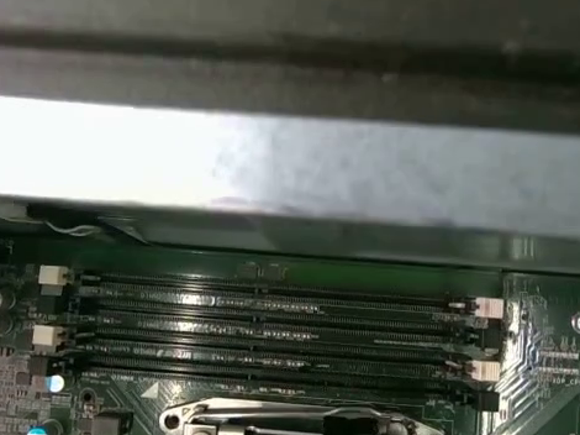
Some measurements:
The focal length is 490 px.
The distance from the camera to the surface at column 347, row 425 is 0.139 m.
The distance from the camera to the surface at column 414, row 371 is 0.169 m.
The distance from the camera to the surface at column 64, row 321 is 0.169 m.
